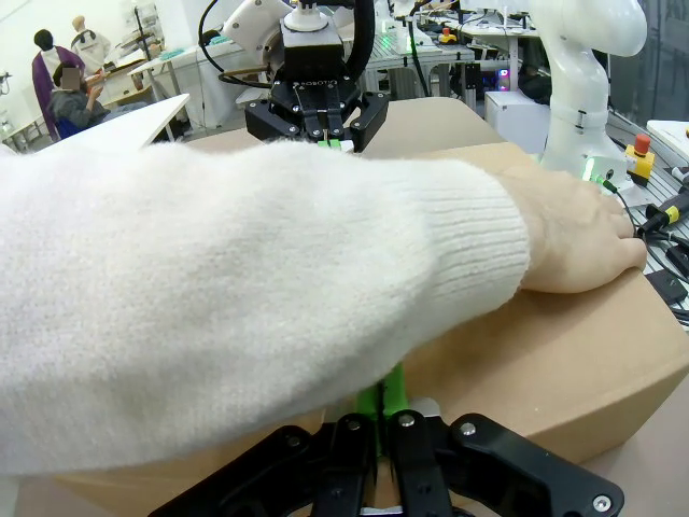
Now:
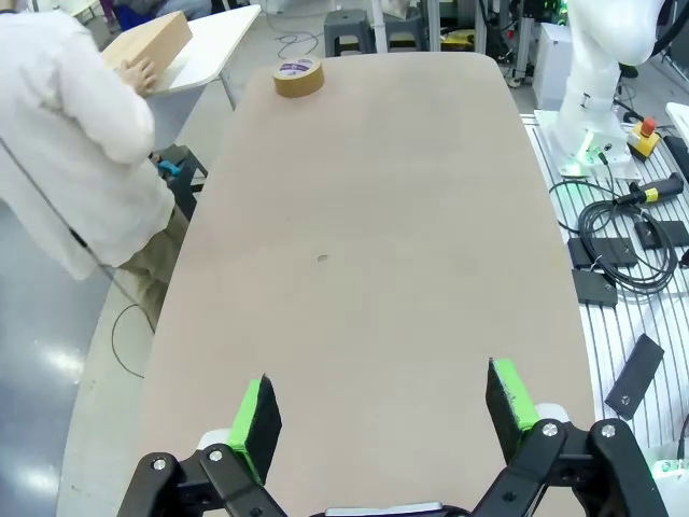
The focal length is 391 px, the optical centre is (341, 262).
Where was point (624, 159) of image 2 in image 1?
[628, 186]
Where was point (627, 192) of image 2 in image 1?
[643, 220]
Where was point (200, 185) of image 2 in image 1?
hidden
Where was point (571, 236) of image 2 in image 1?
hidden
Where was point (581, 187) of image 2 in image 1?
hidden
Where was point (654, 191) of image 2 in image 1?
[673, 209]
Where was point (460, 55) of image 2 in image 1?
[419, 100]
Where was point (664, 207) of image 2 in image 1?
[686, 226]
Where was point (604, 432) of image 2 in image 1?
on the gripper
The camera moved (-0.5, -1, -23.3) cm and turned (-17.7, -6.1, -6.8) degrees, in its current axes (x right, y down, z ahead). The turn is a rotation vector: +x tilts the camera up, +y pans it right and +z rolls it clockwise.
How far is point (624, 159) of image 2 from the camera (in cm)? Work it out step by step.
Same point in image 1: (628, 186)
Lens distortion: too large to triangulate
Estimated depth ≈ 73.4 cm
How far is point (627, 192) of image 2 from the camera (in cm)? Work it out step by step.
Same point in image 1: (643, 220)
Lens distortion: too large to triangulate
Estimated depth ≈ 70.7 cm
